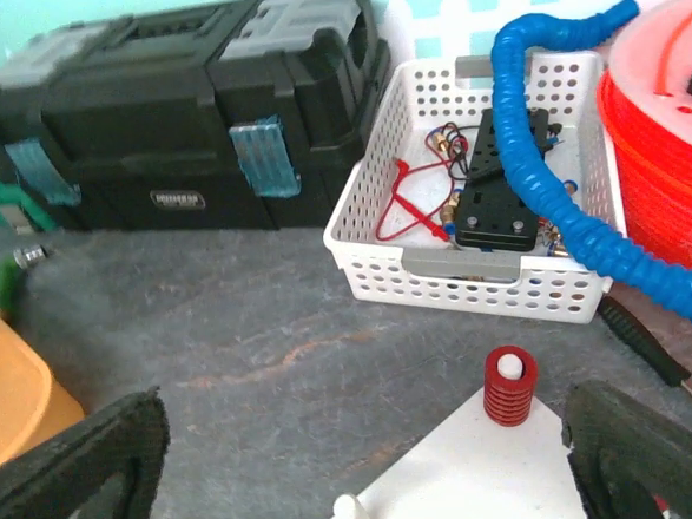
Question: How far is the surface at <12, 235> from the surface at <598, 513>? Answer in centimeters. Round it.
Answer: about 69cm

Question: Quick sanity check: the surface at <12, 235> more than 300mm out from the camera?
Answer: yep

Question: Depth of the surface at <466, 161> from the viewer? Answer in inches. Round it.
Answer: about 19in

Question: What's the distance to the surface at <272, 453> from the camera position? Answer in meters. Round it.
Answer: about 0.33m

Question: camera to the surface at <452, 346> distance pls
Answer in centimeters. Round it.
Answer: about 36cm

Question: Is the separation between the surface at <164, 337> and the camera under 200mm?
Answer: nope

